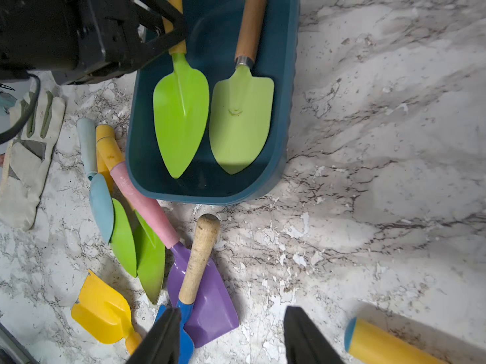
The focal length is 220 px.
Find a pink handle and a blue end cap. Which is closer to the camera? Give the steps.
Pink handle: pixel (146, 206), depth ≈ 23.0 cm
Blue end cap: pixel (353, 322), depth ≈ 16.5 cm
Comparison: 16.5 < 23.0
Closer: blue end cap
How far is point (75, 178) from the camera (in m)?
0.38
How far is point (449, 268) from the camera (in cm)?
15.9
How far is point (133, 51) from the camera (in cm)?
14.8
